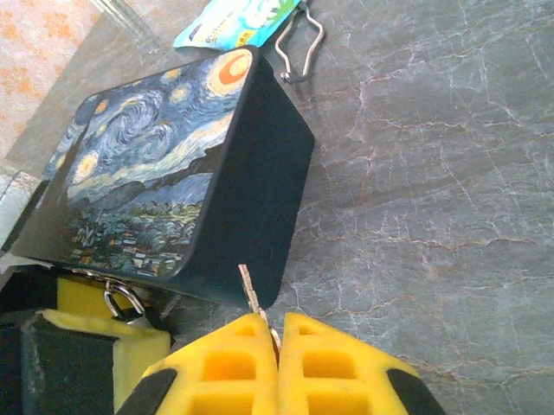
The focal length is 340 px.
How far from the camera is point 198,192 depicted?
0.141 meters

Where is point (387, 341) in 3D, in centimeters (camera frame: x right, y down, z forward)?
(4.8, 6.2, 15.1)

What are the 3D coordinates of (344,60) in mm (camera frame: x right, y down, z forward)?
(47, -106, 247)

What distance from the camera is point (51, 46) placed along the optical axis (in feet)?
2.161

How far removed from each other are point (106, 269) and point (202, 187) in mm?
58

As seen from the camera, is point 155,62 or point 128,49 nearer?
point 155,62

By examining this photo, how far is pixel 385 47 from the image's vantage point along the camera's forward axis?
0.233m

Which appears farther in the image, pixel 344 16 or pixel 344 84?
pixel 344 16

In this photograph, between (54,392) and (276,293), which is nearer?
(54,392)

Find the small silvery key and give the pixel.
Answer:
[249, 290]

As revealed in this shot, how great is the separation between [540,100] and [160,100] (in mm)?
199

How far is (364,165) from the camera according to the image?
0.198 metres

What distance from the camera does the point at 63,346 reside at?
0.457 feet

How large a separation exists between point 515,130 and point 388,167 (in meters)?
0.062

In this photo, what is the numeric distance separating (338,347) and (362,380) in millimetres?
12

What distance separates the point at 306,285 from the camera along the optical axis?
18.2cm

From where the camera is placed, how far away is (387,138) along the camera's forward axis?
0.653 feet

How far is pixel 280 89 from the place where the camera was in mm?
181

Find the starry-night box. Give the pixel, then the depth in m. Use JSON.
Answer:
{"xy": [156, 164], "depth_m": 0.166}
